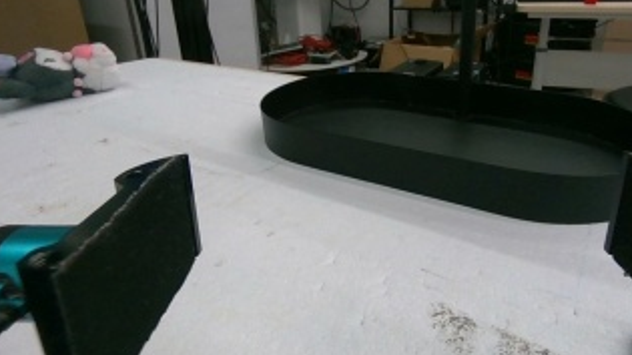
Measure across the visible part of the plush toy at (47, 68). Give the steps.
Actual size ≈ 5.5 cm
Endpoints: (46, 50), (50, 100)
Size in the image = sqrt((50 - 46)^2 + (100 - 50)^2) = 50 px
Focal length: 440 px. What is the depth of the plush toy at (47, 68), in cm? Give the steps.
Distance = focal length * actual size / size in the image = 440 * 5.5 / 50 = 48.4 cm
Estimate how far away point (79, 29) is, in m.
1.806
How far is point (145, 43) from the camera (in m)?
1.367
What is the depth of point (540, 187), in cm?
23.0
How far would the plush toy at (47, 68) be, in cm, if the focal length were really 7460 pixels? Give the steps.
Distance = focal length * actual size / size in the image = 7460 * 5.5 / 50 = 820.6 cm
